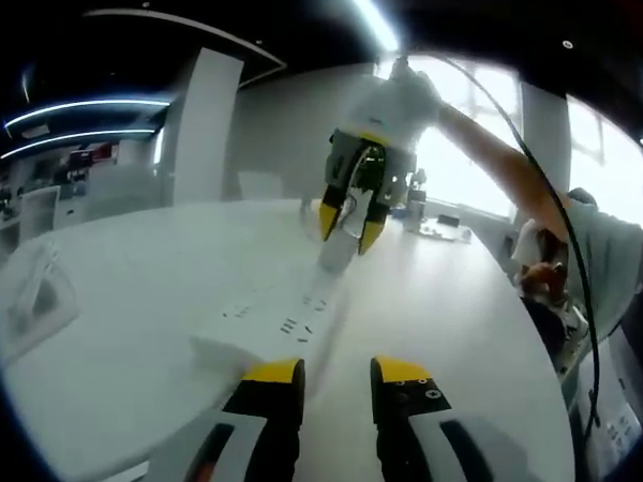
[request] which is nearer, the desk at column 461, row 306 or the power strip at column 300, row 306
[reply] The power strip, by the look of it.
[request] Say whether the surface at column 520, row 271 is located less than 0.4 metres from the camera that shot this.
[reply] no
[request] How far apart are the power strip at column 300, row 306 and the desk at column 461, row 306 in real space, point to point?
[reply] I get 0.240 metres.
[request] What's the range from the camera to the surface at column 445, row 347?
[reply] About 0.184 metres.
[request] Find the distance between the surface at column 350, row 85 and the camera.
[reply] The surface at column 350, row 85 sits about 2.153 metres away.
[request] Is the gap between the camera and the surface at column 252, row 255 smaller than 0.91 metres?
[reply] yes
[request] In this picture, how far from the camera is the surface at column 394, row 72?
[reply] Maybe 0.136 metres.
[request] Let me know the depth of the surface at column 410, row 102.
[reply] Approximately 0.137 metres.
